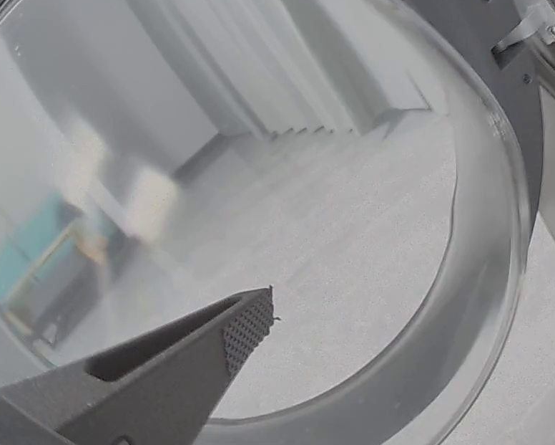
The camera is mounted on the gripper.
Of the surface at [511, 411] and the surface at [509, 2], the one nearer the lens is the surface at [509, 2].
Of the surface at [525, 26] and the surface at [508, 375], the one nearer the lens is the surface at [525, 26].
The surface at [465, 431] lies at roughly 45.9 cm from the camera.
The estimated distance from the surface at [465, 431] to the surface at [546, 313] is 20.5 cm.
